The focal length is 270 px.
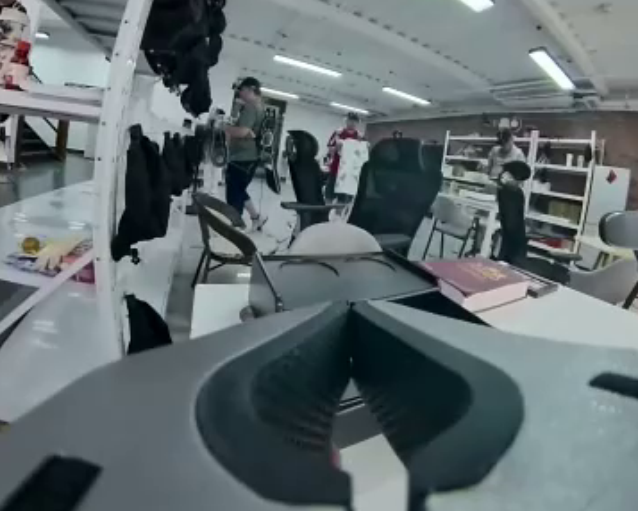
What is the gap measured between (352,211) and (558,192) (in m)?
3.83

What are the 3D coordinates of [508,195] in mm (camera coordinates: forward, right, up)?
(1532, 1266, 335)

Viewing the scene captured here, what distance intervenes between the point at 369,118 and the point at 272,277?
4984 millimetres

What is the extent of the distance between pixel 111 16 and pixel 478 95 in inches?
200.63

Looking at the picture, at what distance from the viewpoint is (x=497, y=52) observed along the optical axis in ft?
8.06

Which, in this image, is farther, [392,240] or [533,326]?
[392,240]

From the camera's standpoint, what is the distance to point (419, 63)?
10.480 feet

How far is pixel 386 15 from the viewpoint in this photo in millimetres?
2275

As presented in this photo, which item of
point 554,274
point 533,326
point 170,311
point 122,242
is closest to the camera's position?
point 533,326

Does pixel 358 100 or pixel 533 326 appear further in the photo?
pixel 358 100

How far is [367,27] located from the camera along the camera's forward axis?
2.51 m

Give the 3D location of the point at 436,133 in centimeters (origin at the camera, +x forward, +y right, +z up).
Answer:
(438.4, 223.1, 221.3)

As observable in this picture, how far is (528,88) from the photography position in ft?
9.67

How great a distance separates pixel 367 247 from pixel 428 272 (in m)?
0.43

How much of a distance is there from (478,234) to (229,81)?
4.61m

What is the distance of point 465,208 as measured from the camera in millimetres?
2526

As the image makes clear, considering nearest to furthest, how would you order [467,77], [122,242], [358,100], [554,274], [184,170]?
[122,242], [184,170], [554,274], [467,77], [358,100]

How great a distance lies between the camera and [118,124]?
36.8 centimetres

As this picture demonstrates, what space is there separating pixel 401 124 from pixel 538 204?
9.570 feet

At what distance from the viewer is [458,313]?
347 millimetres

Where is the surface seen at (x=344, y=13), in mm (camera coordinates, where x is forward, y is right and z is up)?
(2343, 255, 2842)

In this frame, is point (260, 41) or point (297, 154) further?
point (260, 41)

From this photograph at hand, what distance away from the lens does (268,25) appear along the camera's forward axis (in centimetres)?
280.8
